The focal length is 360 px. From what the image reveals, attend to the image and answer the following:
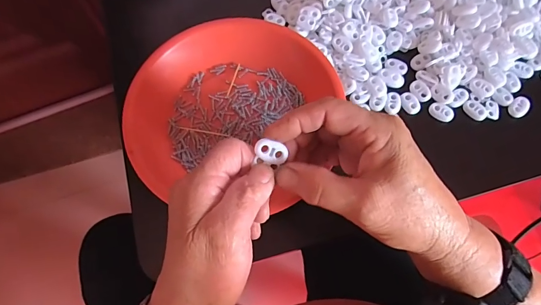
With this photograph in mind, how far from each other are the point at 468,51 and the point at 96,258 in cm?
54.3

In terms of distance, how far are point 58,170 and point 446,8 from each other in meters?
1.203

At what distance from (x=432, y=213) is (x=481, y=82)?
7.79 inches

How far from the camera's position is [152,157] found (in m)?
0.318

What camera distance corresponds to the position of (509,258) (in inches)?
9.16

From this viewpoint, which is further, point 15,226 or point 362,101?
point 15,226

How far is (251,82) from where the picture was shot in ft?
1.176

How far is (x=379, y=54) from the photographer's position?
363mm

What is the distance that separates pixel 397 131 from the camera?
0.704 feet

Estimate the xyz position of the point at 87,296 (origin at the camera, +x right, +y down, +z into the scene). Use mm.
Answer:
(-256, 202, 503)

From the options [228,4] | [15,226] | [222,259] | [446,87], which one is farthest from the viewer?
[15,226]

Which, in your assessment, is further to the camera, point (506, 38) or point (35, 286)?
point (35, 286)

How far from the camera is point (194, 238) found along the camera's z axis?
0.645ft

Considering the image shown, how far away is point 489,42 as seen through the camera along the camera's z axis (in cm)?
34.4

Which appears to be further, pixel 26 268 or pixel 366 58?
pixel 26 268

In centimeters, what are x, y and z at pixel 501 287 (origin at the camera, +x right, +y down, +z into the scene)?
(14.7, 8.6, 22.8)

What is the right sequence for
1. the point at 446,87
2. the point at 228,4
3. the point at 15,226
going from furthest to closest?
the point at 15,226 > the point at 228,4 > the point at 446,87

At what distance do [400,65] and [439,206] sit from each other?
0.614 feet

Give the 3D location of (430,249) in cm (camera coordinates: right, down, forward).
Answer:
(9.9, 6.0, 22.2)

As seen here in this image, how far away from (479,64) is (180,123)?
0.977 ft

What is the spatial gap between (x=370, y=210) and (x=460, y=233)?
0.064 m

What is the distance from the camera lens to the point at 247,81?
0.359 meters

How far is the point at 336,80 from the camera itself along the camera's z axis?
0.330 m
